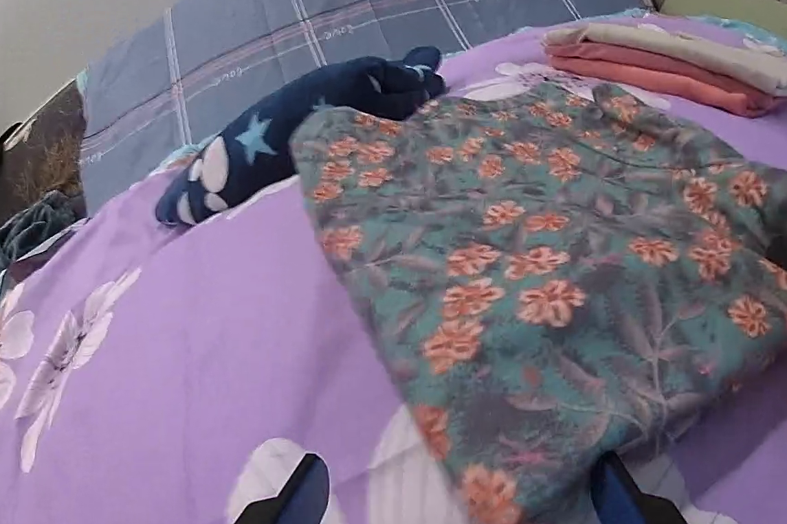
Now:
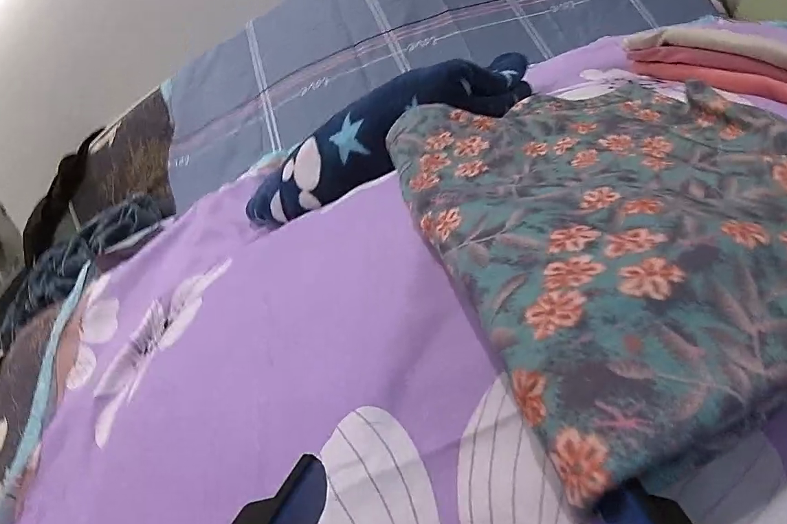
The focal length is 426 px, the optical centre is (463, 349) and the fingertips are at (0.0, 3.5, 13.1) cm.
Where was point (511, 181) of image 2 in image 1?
[414, 193]
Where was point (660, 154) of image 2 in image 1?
[568, 165]
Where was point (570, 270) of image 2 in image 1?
[469, 296]
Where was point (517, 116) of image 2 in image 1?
[424, 119]
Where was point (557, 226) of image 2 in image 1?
[457, 246]
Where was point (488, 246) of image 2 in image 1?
[387, 268]
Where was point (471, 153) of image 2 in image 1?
[375, 160]
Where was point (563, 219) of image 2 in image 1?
[464, 238]
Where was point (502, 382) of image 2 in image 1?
[405, 412]
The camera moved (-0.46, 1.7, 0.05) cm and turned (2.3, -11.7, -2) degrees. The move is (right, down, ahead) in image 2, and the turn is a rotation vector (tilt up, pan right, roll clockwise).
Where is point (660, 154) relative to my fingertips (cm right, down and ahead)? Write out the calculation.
In image 1: (568, 165)
Lens distortion: too large to triangulate
Estimated depth ≈ 19.9 cm
Right of the camera ≈ 10.9 cm
Down from the camera ≈ -10.8 cm
Offset = (right, down, depth) - fingertips = (10.9, -10.8, 19.9) - (0.0, 3.5, 13.1) = (10.9, -14.3, 6.8) cm
Between the fingers? no
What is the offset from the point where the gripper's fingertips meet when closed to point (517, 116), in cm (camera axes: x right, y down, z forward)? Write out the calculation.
In image 1: (424, 119)
Lens distortion: too large to triangulate
Estimated depth ≈ 27.4 cm
Right of the camera ≈ 3.9 cm
Down from the camera ≈ -16.9 cm
Offset = (right, down, depth) - fingertips = (3.9, -16.9, 27.4) - (0.0, 3.5, 13.1) = (3.9, -20.4, 14.3) cm
Between the fingers? no
